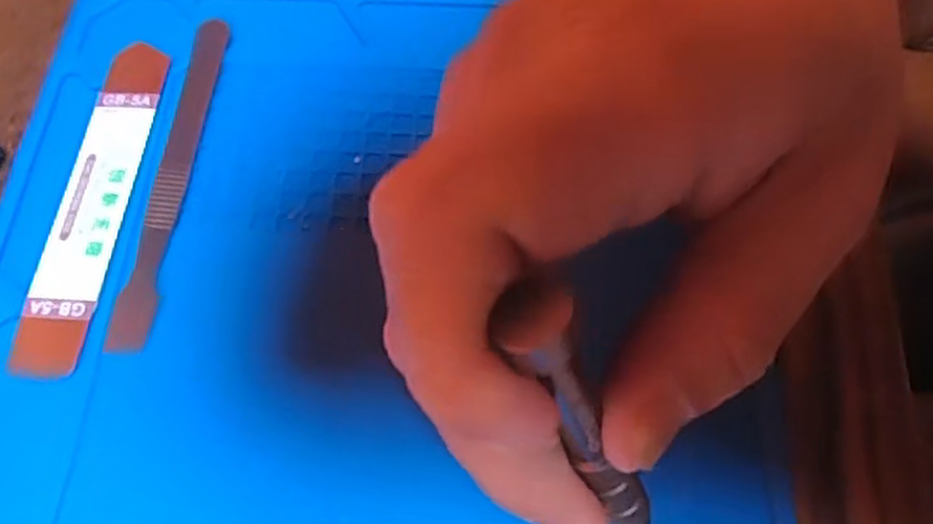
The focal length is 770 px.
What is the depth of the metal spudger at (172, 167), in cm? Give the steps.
Opposite edges: (218, 20), (123, 352)
Real span across the view ≈ 10.8 cm
Apparent span = √((218 − 123)² + (352 − 20)²) = 345 px
Depth = focal length × real span ÷ apparent span = 770 × 10.8 ÷ 345 = 24.1 cm
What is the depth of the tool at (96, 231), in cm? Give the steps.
Opposite edges: (147, 44), (35, 377)
Real span across the view ≈ 10.7 cm
Apparent span = √((147 − 35)² + (377 − 44)²) = 351 px
Depth = focal length × real span ÷ apparent span = 770 × 10.7 ÷ 351 = 23.5 cm
